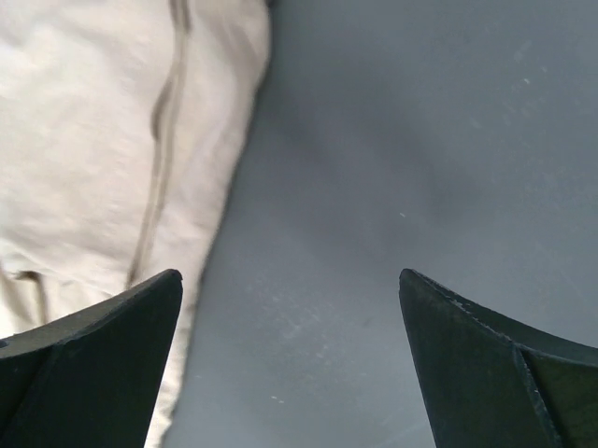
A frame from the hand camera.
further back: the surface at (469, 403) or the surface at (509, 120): The surface at (509, 120).
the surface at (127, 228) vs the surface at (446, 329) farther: The surface at (127, 228).
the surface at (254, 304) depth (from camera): 21.1 centimeters.
